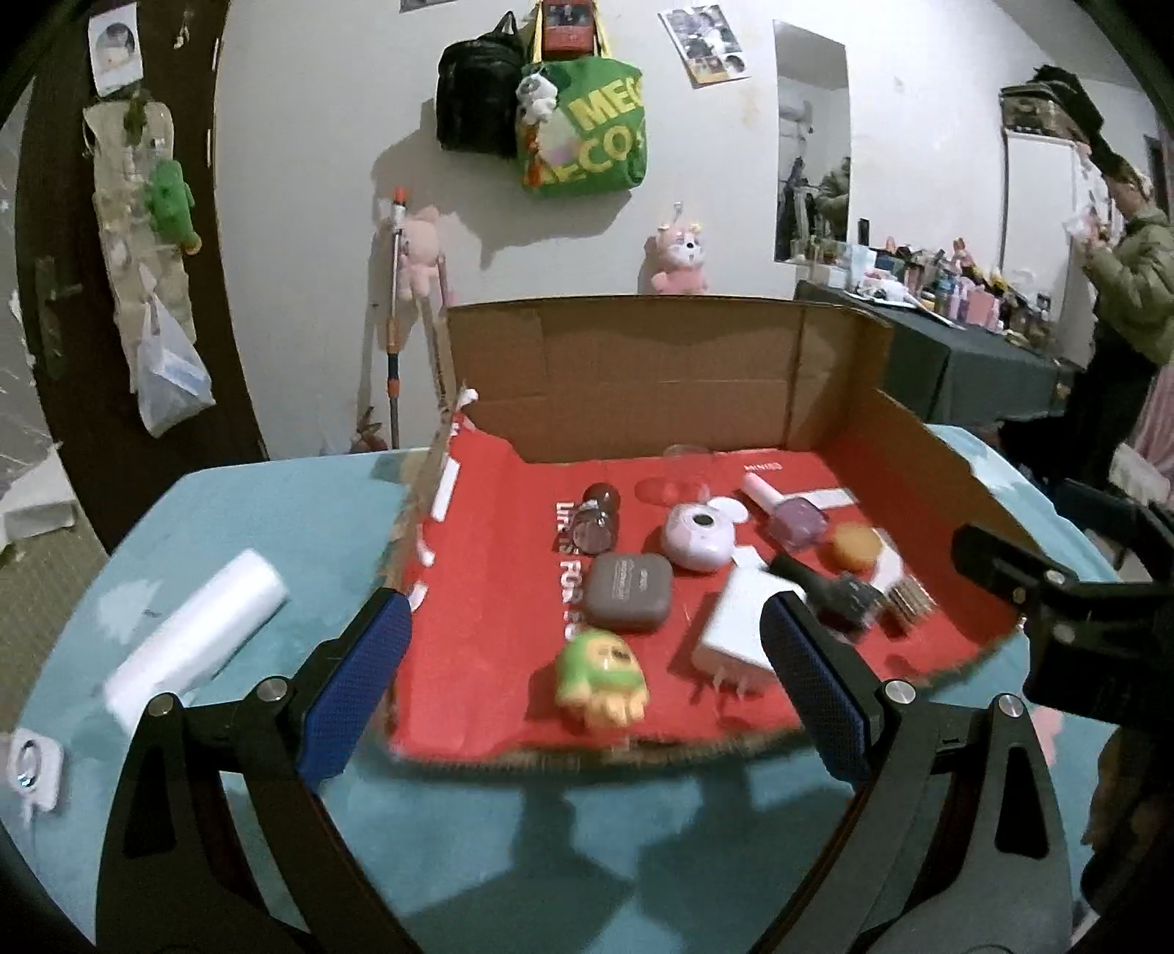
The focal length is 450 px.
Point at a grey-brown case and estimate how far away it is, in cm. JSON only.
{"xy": [628, 591], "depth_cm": 23.3}
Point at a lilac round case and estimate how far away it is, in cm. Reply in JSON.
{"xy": [698, 535], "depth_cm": 25.7}
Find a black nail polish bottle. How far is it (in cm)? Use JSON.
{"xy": [837, 591], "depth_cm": 22.1}
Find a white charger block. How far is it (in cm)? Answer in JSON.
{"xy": [737, 624], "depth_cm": 20.1}
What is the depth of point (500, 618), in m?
0.231
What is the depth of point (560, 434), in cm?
36.5
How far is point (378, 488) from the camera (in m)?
0.354
